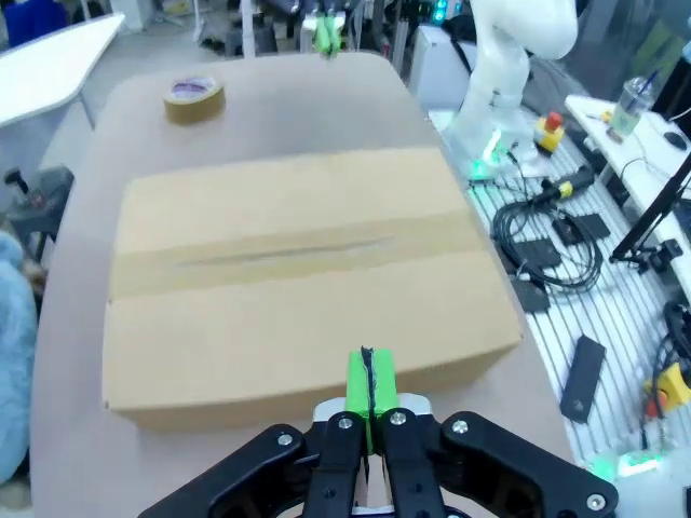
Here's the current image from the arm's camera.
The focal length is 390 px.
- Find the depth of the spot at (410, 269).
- Roughly 34.4 centimeters.
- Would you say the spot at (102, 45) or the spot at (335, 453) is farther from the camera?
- The spot at (102, 45).
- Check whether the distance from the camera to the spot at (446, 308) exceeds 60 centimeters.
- Nope.
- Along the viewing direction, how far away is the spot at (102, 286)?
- Roughly 41.7 centimeters.
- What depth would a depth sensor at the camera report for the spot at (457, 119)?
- Roughly 79.7 centimeters.
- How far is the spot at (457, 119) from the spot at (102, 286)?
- Roughly 75.1 centimeters.
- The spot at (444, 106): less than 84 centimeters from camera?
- Nope.
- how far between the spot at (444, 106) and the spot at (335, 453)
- Roughly 227.1 centimeters.
